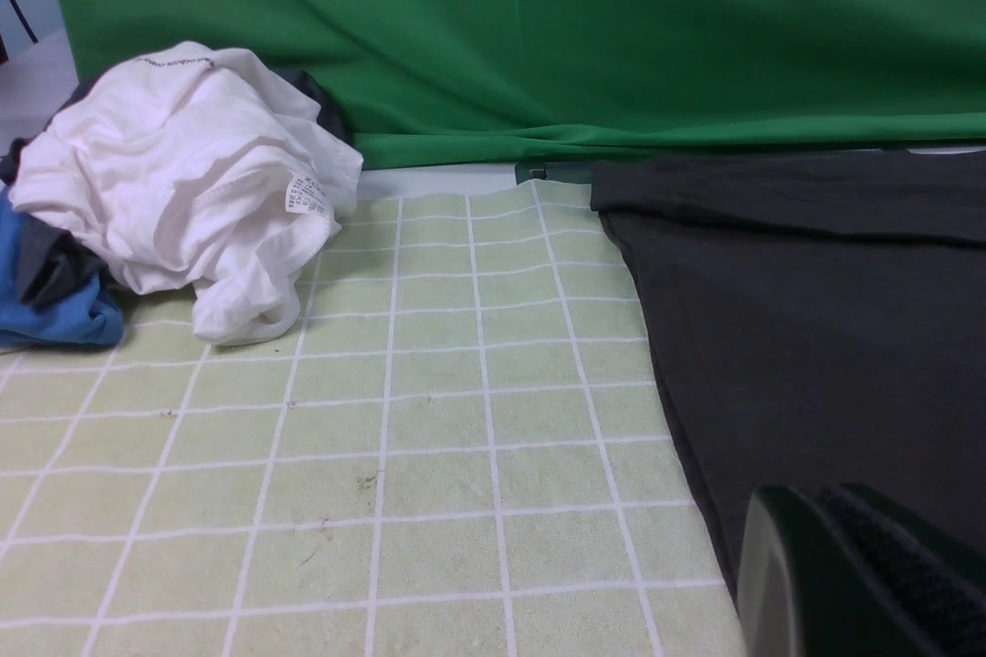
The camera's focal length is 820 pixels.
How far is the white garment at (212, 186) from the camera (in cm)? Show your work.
Real span ≈ 16.8 cm
Edge pixels: (85, 97), (312, 256)
Apparent span = sqrt((312 - 85)^2 + (256 - 97)^2) = 277 px
Distance from the camera = focal length * real span / apparent span = 820 * 16.8 / 277 = 49.7 cm
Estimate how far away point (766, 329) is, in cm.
42.6
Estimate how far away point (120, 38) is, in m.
0.604
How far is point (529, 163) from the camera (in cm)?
62.8
